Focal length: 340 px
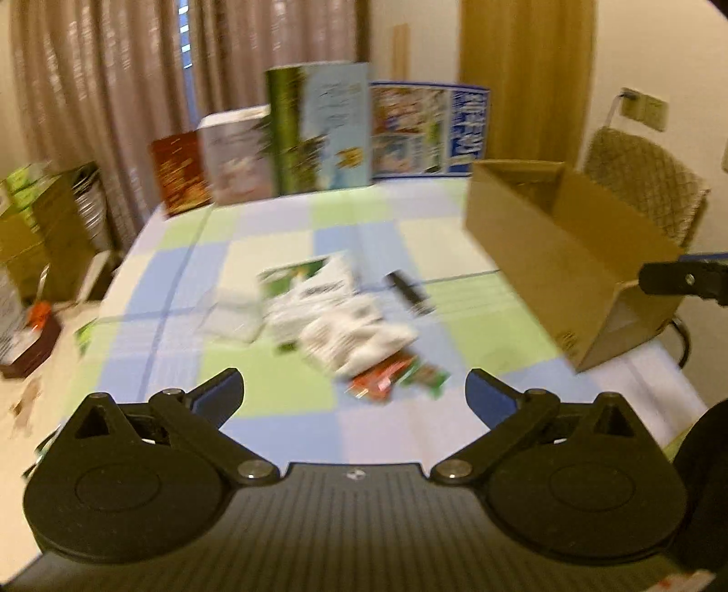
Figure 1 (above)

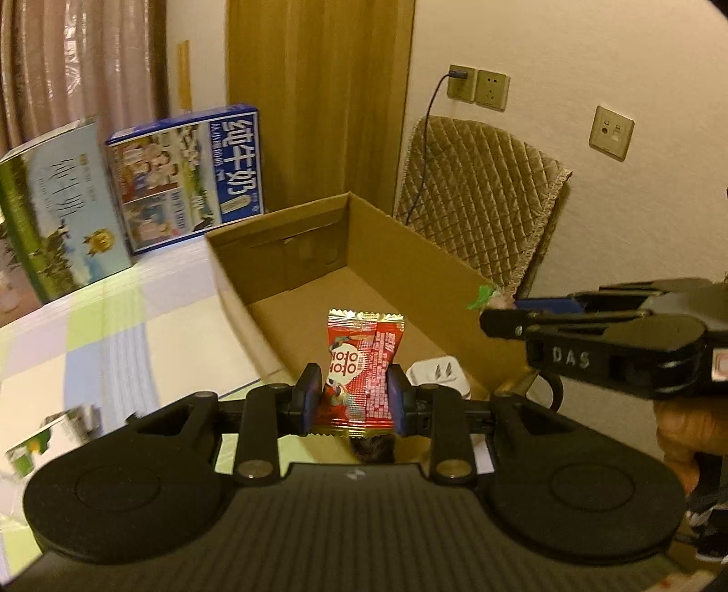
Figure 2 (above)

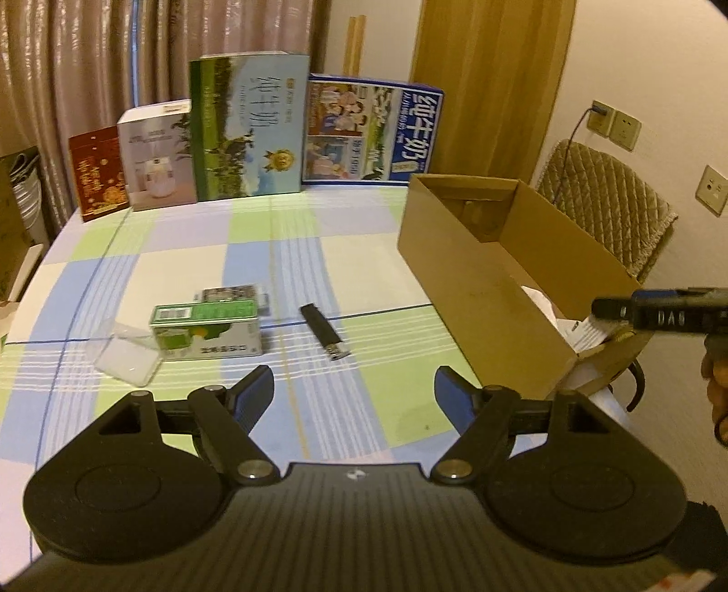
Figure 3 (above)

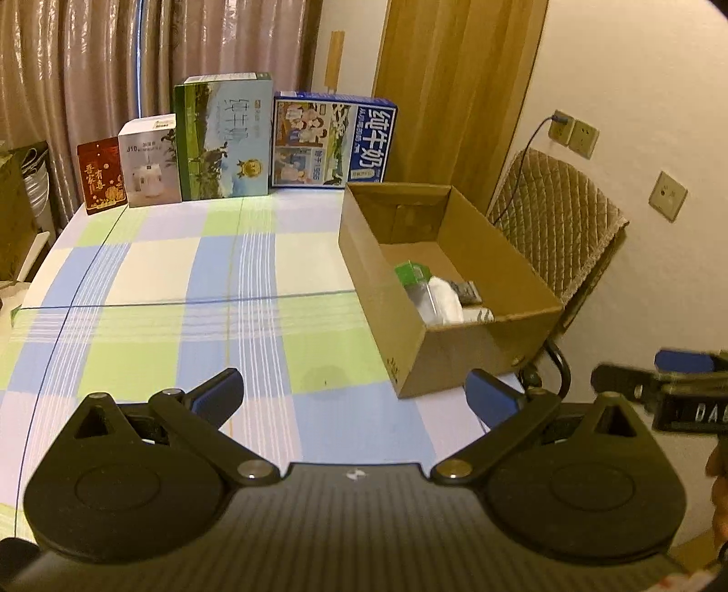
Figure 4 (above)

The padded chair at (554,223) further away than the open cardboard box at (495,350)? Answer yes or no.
yes
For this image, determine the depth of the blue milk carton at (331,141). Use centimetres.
73.4 cm
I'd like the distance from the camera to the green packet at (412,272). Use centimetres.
43.5 cm
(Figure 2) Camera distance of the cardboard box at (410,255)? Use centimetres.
41.3 cm
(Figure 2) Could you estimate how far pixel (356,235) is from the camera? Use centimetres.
49.6 cm
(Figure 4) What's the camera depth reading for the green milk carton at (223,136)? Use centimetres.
62.3 cm
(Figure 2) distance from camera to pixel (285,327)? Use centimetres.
44.4 cm
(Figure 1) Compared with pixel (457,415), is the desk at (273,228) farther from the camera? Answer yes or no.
yes
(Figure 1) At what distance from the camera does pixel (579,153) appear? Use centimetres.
89.9 cm
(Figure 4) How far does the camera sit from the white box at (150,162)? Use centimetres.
59.9 cm
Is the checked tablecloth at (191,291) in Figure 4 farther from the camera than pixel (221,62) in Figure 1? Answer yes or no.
no
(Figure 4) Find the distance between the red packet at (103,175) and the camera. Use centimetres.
57.7 cm
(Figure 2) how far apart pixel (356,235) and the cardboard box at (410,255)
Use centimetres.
11.2 cm
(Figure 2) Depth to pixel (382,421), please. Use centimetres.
13.9 cm
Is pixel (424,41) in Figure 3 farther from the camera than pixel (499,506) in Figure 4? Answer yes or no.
yes
